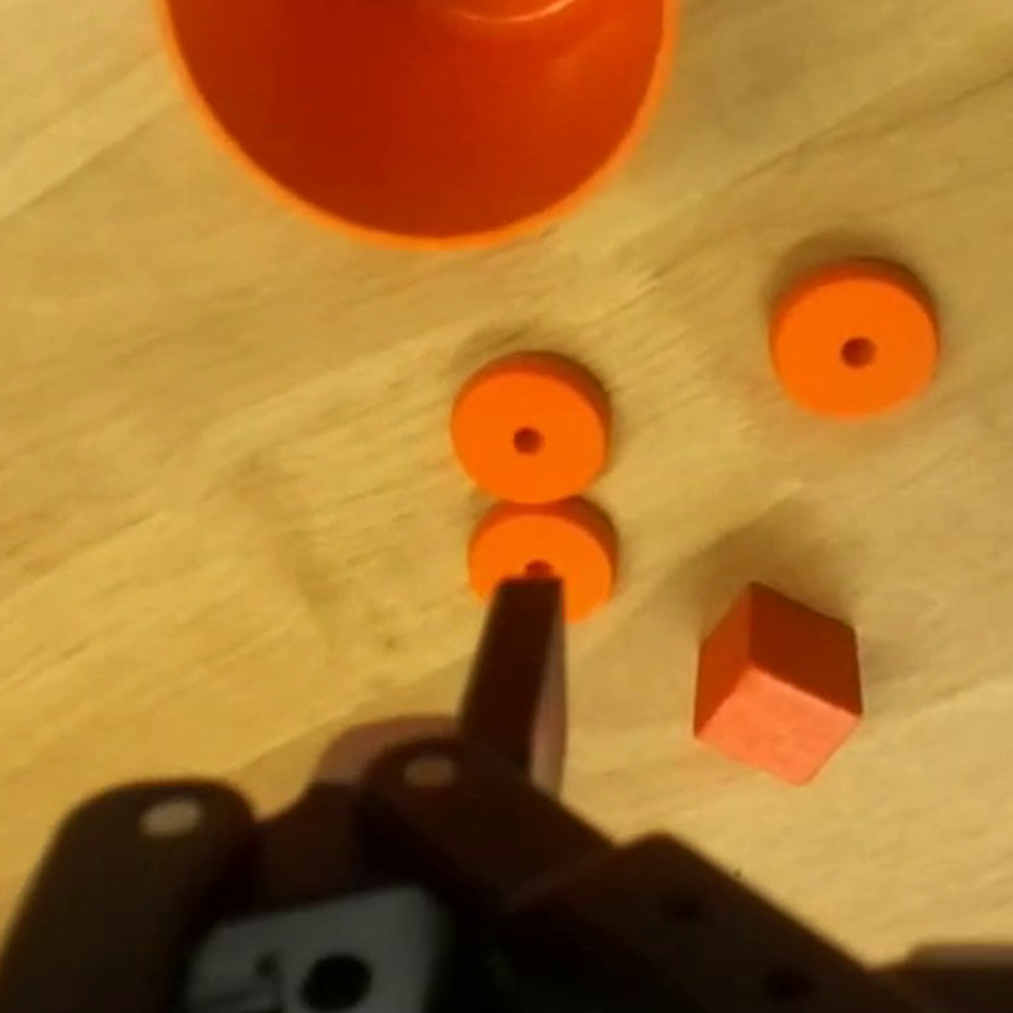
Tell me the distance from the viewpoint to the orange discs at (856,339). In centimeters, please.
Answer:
32.3 cm
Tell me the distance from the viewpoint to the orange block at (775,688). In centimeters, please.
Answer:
33.7 cm
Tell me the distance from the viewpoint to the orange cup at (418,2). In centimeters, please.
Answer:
28.6 cm
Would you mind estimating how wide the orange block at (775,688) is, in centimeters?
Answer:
4.3 cm
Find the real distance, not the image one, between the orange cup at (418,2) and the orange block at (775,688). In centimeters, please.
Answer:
17.0 cm
